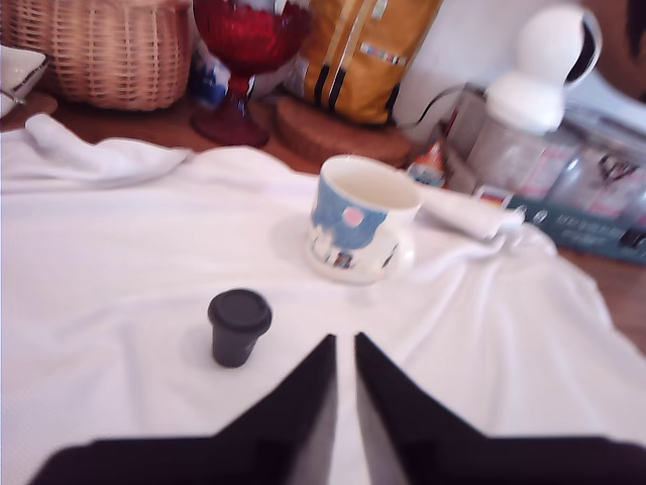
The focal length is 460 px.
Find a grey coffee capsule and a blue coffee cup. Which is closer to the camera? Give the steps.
Grey coffee capsule: pixel (238, 325), depth ≈ 26.0 cm
Blue coffee cup: pixel (358, 217), depth ≈ 32.9 cm
Compare the depths: 26.0 < 32.9
Closer to the camera: grey coffee capsule
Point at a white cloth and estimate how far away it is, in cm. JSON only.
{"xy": [120, 254], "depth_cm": 33.1}
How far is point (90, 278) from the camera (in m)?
0.31
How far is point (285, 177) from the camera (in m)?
0.46
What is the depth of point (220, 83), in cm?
57.3
